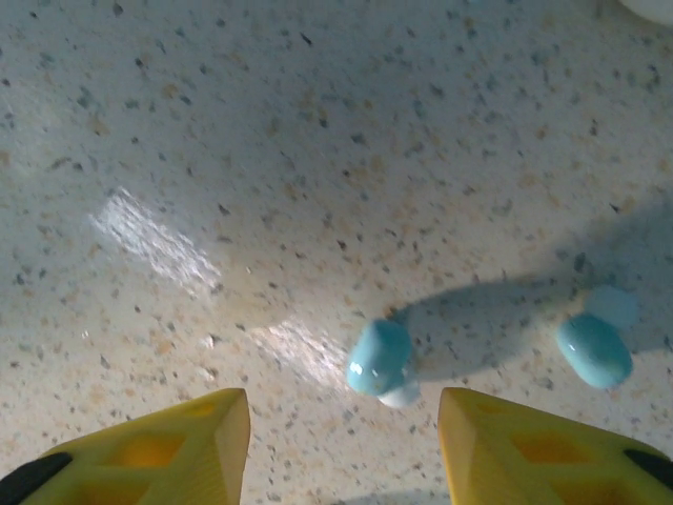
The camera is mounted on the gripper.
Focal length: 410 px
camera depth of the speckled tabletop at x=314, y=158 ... 3.9 inches
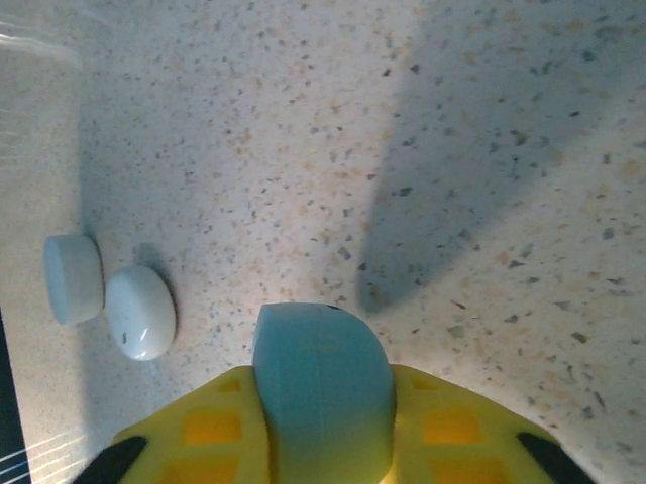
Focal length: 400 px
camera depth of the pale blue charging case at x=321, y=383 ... 2.8 inches
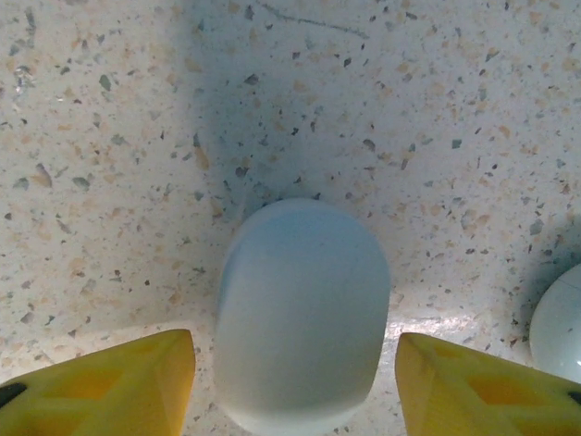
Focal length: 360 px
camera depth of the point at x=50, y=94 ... 3.5 inches
